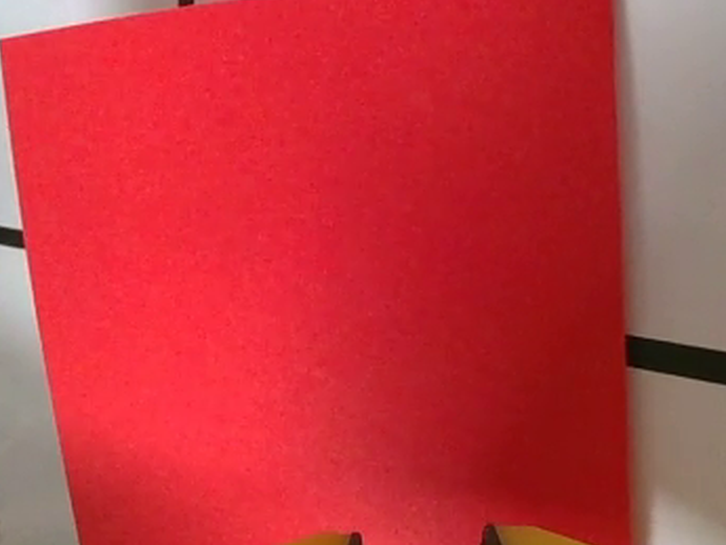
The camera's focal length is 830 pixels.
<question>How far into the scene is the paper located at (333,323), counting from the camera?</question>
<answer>about 120 millimeters</answer>
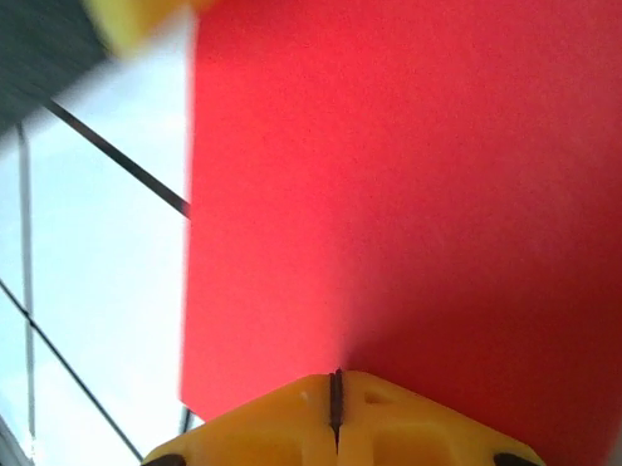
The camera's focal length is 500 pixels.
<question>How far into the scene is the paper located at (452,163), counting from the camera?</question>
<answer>about 73 millimeters</answer>
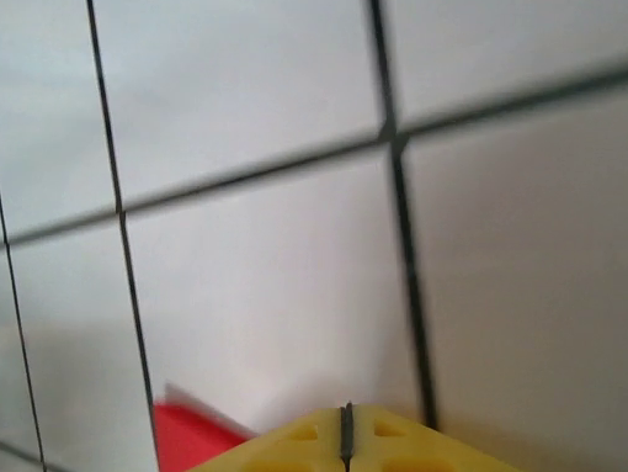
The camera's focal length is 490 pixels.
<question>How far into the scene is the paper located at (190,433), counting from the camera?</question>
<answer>about 134 millimeters</answer>
